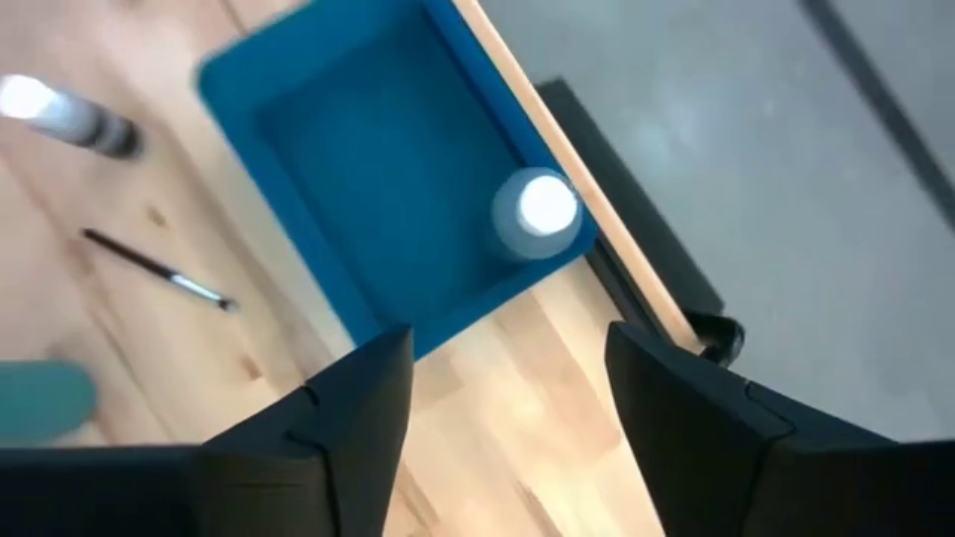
Looking at this image, is the white cap located at 548,206 narrow enough for a gripper whose fingers open to 1.9 cm?
Options: Yes | No
No

Which way, left or right, should the white cap located at 548,206 be dragged across the image to reach the thin black paintbrush located at 170,275?
Options: left | right
left

With respect to the thin black paintbrush located at 170,275, where is the white cap located at 548,206 in depth from the camera: farther or closer?
Options: closer | farther
closer

